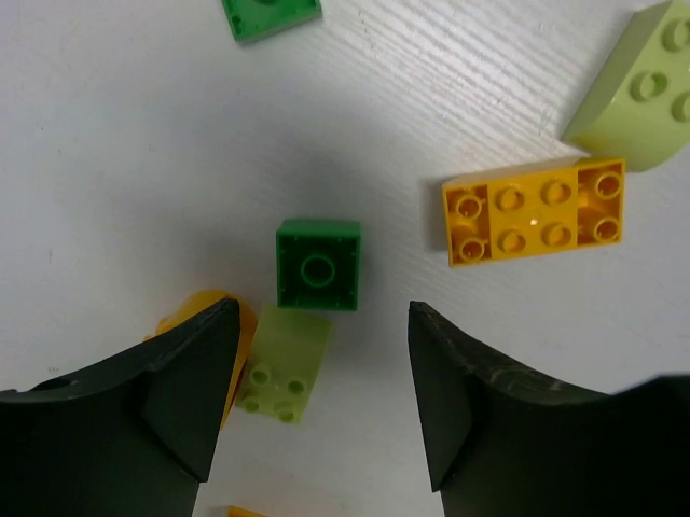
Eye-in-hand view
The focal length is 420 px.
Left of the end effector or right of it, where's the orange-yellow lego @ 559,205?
right

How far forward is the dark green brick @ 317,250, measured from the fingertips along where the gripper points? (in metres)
0.025

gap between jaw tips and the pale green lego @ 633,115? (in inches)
4.9

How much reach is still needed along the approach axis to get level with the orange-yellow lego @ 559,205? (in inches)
1.1

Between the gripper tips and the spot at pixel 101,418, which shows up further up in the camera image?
the gripper tips

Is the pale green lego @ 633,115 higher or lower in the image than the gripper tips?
higher

